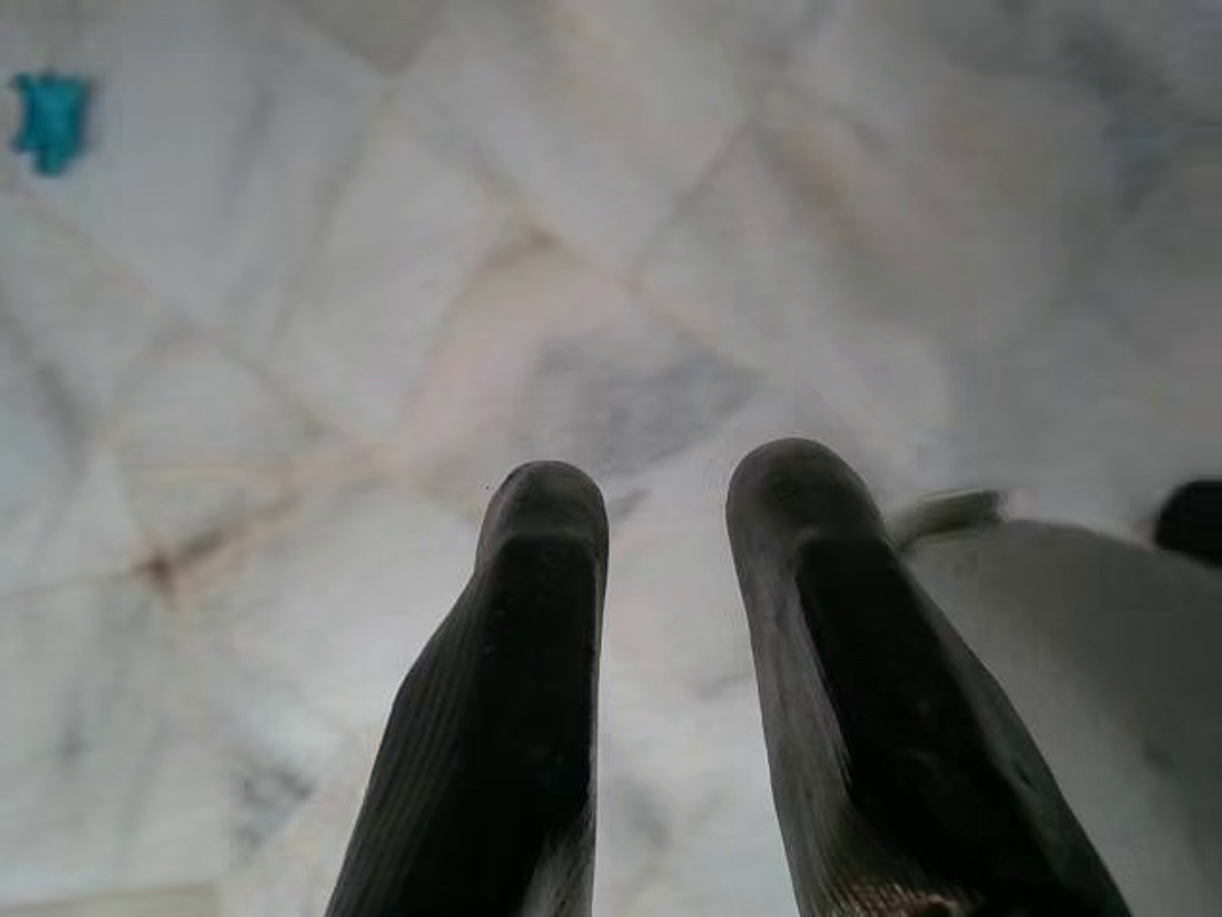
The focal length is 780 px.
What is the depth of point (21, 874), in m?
0.838
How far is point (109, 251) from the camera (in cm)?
78.3
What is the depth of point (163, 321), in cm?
77.1
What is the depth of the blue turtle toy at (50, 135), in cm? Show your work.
Physical size: about 10.1 cm
Endpoints: (50, 71), (50, 174)
Size in the image = 174 - 71 = 103 px
Depth = focal length * physical size / size in the image = 780 * 10.1 / 103 = 76.5 cm
